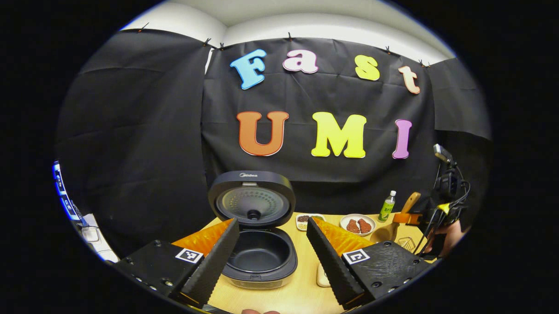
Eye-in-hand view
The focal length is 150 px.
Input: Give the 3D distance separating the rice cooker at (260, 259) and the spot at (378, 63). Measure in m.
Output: 1.382 m
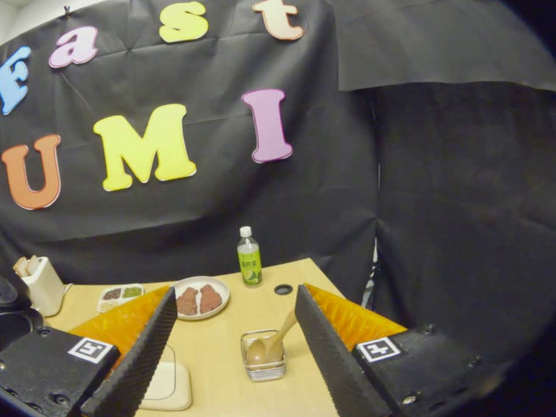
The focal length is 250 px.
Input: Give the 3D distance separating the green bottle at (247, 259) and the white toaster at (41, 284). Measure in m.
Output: 0.687 m
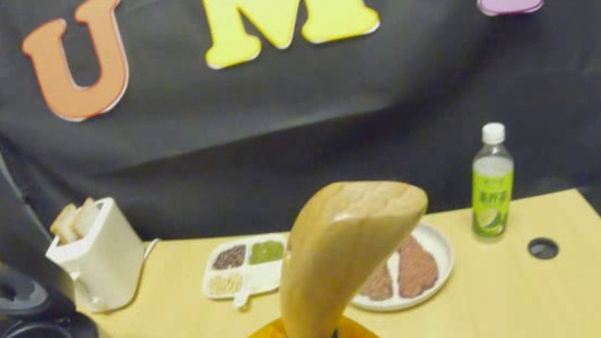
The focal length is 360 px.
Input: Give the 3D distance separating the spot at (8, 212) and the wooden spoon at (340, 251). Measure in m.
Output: 1.150 m
